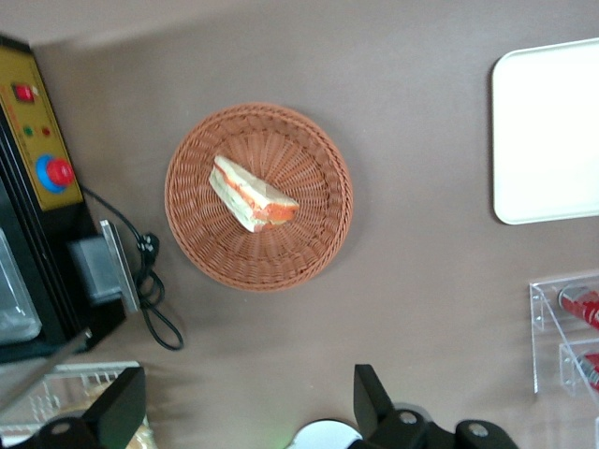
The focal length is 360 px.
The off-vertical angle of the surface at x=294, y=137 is 52 deg.
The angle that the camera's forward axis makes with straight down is 11 deg.
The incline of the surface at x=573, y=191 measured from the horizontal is 0 deg.
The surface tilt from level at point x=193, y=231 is 43 deg.
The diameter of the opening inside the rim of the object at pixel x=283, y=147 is 26.7cm.
